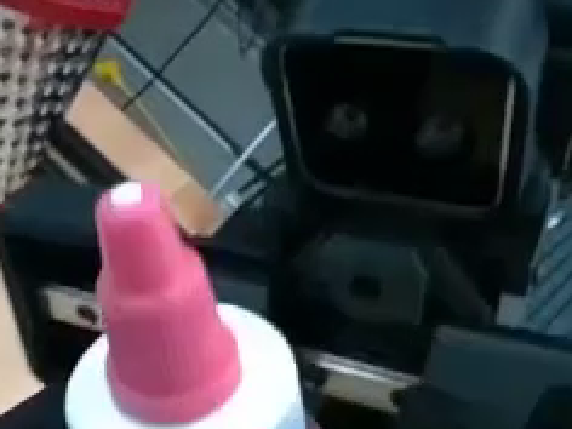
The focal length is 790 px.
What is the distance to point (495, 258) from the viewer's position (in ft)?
0.56

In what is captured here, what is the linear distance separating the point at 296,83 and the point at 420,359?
65mm

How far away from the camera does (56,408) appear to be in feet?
0.30

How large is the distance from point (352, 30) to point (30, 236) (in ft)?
0.29

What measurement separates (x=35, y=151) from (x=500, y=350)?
0.45 meters

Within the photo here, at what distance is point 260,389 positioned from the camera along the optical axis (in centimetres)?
8.8

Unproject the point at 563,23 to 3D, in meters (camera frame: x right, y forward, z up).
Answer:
(0.049, 0.154, 0.034)

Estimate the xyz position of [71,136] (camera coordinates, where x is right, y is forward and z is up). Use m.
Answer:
(-0.192, 0.684, 0.069)

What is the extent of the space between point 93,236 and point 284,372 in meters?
0.10

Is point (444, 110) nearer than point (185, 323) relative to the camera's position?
No

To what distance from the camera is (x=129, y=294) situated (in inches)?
3.16

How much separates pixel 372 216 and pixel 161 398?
99 millimetres

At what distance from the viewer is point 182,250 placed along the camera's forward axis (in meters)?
0.08

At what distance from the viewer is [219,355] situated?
86 millimetres

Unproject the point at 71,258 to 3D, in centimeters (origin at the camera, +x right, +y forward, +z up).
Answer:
(-5.2, 18.4, -1.0)

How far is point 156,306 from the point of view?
3.15 inches

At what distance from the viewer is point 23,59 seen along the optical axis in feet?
1.52

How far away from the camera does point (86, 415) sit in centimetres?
8.7

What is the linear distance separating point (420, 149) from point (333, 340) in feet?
0.16
